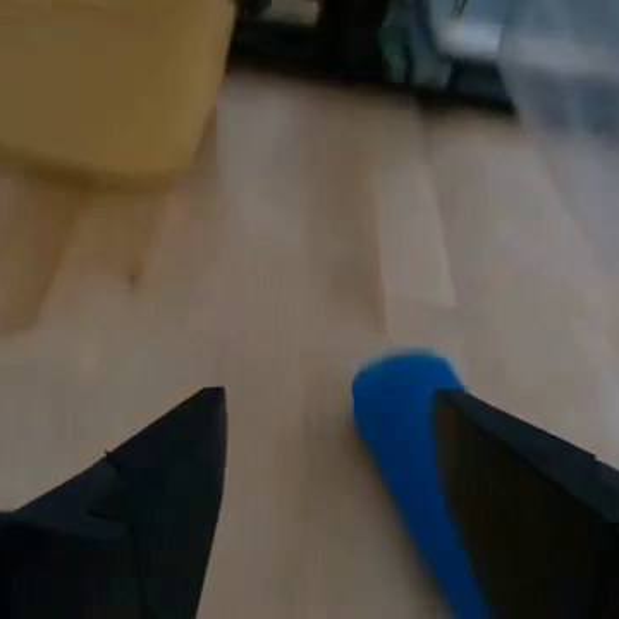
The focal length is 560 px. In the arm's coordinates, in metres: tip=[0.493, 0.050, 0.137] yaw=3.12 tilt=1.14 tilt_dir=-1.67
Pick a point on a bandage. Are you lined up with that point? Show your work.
Bandage: pixel (420, 456)
Spot straight below the gripper: (252, 612)
Offset right in the picture ≈ 0.065 m
Offset up in the picture ≈ 0.054 m
Picture right, in the arm's axes = (cos(yaw), sin(yaw)) = (cos(3.12), sin(3.12)) = (-1.000, 0.022)
Picture up, in the arm's axes = (-sin(yaw), cos(yaw)) = (-0.022, -1.000)
Move = offset right · picture right + offset up · picture up = 0.065 · (-1.000, 0.022) + 0.054 · (-0.022, -1.000) = (-0.066, -0.053) m
Target = tip + move = (0.493, 0.050) + (-0.066, -0.053) = (0.427, -0.003) m
Length of the move = √((-0.066)² + (-0.053)²) = 0.085 m
Lined up (within 0.02 m)? 0.085 ≥ 0.02, so no
